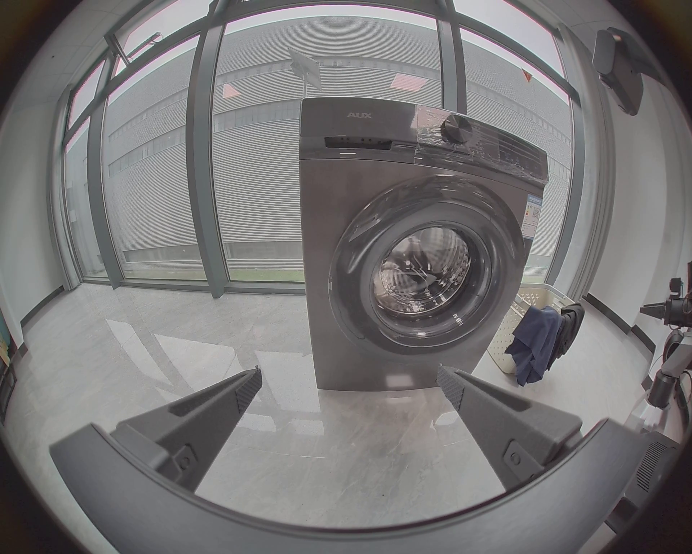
Find the depth of the point at (504, 342). Roughly is fine.
Approximately 647 mm
Find the depth of the point at (309, 162). Roughly is fine.
Approximately 310 mm
Find the depth of the point at (351, 343). Roughly is fine.
Approximately 498 mm
Find the depth of the point at (473, 269). Roughly is fine.
Approximately 419 mm
Find the depth of the point at (384, 434). Roughly is fine.
Approximately 481 mm
